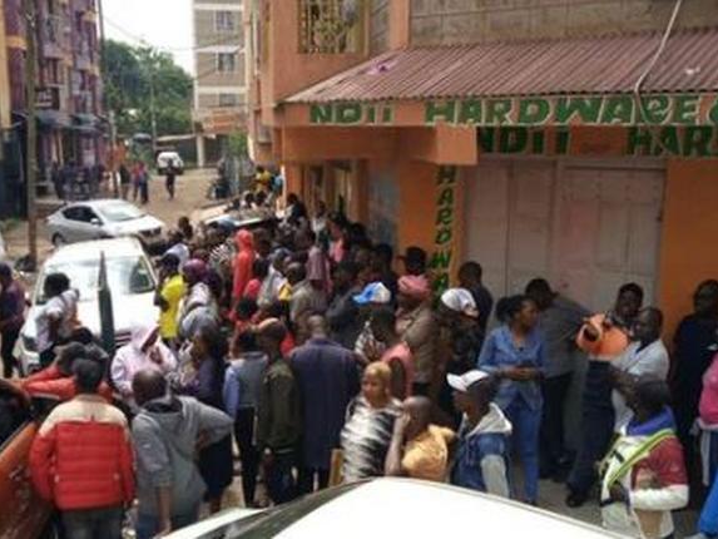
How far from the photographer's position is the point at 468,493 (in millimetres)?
3372

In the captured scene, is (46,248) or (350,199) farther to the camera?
(46,248)

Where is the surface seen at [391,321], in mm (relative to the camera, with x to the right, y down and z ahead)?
(225, 361, 5877)

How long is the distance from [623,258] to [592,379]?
48.6 inches

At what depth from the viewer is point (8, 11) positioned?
29819 mm

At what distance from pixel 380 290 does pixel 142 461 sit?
2.64 m

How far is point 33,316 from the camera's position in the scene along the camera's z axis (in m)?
9.72

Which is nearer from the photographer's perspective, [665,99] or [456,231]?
[665,99]

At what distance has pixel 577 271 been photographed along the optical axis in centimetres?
736

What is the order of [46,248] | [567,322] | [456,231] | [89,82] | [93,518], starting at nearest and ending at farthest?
[93,518], [567,322], [456,231], [46,248], [89,82]

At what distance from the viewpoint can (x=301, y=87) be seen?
1010 cm

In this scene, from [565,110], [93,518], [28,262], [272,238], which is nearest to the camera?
[93,518]

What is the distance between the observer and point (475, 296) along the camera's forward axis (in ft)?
23.1

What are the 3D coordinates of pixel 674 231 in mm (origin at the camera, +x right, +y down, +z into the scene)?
(2370, -287, 6423)

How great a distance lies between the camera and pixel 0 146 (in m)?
27.4

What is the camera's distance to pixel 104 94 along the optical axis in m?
58.6

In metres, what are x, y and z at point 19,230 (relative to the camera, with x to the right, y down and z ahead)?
(-10.31, -1.20, 25.35)

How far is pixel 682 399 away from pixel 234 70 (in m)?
71.6

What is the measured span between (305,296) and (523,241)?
6.73 feet

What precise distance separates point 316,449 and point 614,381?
2.09 m

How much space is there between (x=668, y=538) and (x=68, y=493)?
312 cm

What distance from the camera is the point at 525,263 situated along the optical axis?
25.6ft

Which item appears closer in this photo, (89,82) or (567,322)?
(567,322)
